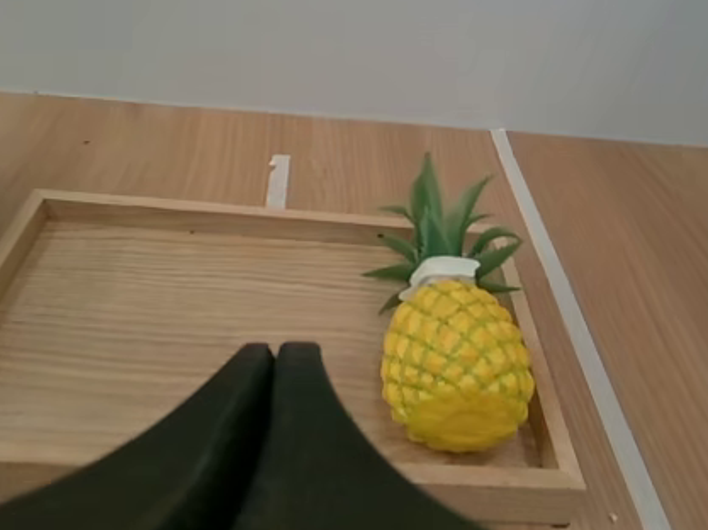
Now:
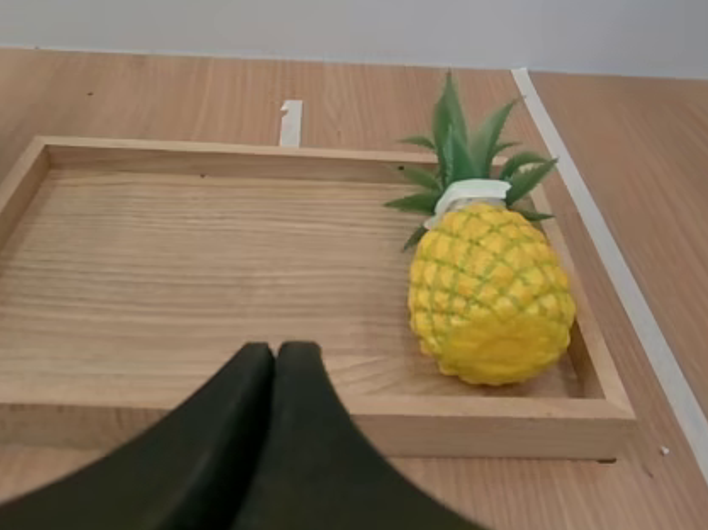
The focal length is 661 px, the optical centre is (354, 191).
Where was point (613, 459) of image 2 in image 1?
[566, 524]
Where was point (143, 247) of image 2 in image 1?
[134, 303]
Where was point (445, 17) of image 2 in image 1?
[429, 79]
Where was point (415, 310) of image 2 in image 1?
[386, 380]
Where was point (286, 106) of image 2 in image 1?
[274, 161]
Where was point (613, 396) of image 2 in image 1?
[567, 467]
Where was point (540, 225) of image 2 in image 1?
[509, 297]
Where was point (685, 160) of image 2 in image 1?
[649, 227]
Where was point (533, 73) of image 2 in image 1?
[511, 134]
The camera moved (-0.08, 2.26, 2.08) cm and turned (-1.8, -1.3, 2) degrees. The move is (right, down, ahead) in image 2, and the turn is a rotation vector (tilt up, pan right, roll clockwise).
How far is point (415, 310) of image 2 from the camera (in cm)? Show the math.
Same point in image 1: (386, 380)
Lens distortion: small
Corrected for the turn = (386, 380) rotated by (1.8, 1.3, -2) degrees = (407, 357)
Shift in y = 357 - 310 = 47 px
Pixels from centre = 357 - 191 = 166 px
Depth = (focal length * move down - pixels from centre * move ahead) / shift = (661 * 2.26 - 166 * 2.08) / 47 = (1493.86 - 345.28) / 47 = 1148.58 / 47 = 24.4 cm
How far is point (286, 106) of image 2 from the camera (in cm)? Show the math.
Same point in image 1: (274, 161)
Lens distortion: small
Corrected for the turn = (274, 161) rotated by (1.8, 1.3, -2) degrees = (288, 143)
Shift in y = 143 - 106 = 37 px
Pixels from centre = 143 - 191 = -48 px
Depth = (focal length * move down - pixels from centre * move ahead) / shift = (661 * 2.26 - (-48) * 2.08) / 37 = (1493.86 - (-99.84)) / 37 = 1593.7 / 37 = 43.1 cm
